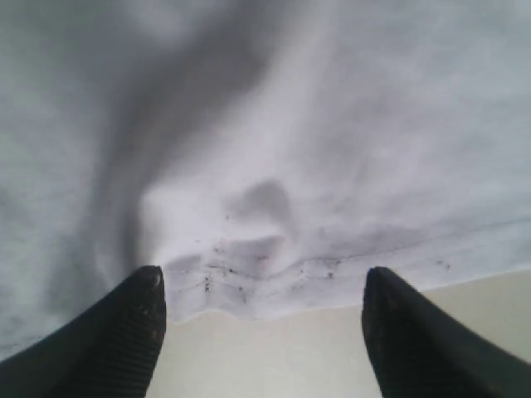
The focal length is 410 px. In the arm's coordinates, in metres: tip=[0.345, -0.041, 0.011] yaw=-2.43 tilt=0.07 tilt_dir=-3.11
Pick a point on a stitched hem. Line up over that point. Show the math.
Stitched hem: at (332, 274)
Spot straight below the gripper: (257, 238)
Offset right in the image ≈ 0.028 m
Offset up in the image ≈ -0.015 m
Image right, in the arm's axes = (cos(yaw), sin(yaw)) = (cos(-2.43), sin(-2.43)) = (-0.757, -0.653)
Image up, in the arm's axes = (-sin(yaw), cos(yaw)) = (0.653, -0.757)
Move = offset right × image right + offset up × image up = 0.028 × (-0.757, -0.653) + (-0.015) × (0.653, -0.757) = (-0.031, -0.007) m
Target = tip + move = (0.345, -0.041) + (-0.031, -0.007) = (0.314, -0.048) m
Distance to move = √((-0.031)² + (-0.007)²) = 0.032 m
Lined up before the move (within 0.02 m)? 0.032 ≥ 0.02, so no
